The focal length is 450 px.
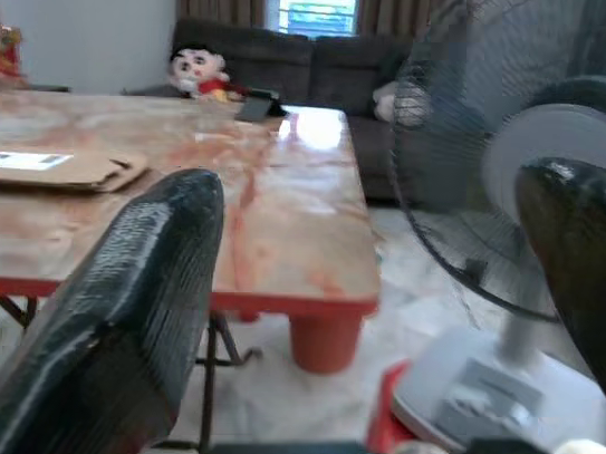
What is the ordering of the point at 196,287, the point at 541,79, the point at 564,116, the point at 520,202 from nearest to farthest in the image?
the point at 196,287 → the point at 520,202 → the point at 564,116 → the point at 541,79

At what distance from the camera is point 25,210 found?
474 mm

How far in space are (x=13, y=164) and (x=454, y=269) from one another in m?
0.53

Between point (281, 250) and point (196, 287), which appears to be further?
point (281, 250)

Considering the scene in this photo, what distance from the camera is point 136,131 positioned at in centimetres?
81.7

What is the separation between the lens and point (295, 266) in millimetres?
392

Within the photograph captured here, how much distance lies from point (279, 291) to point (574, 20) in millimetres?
323

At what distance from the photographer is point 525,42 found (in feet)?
1.23

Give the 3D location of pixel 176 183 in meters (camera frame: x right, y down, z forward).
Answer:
(-0.024, -0.008, 0.085)

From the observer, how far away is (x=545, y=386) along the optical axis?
62.9cm

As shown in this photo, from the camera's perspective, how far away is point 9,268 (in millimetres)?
370

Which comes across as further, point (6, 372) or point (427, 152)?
point (427, 152)

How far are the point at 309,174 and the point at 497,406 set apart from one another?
402 millimetres

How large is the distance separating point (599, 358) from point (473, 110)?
14.40 inches

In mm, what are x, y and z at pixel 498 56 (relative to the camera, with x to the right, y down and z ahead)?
(170, -149, 384)

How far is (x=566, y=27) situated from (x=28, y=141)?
29.30 inches

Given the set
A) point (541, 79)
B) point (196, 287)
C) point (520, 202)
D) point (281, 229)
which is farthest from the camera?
point (281, 229)

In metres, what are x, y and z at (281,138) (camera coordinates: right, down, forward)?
(-0.039, -0.159, 0.814)

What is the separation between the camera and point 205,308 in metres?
0.09

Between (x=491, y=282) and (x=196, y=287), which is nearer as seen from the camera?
(x=196, y=287)

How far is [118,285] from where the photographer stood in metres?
0.06

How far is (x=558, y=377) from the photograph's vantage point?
2.117ft

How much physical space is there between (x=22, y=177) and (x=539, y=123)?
0.52 m
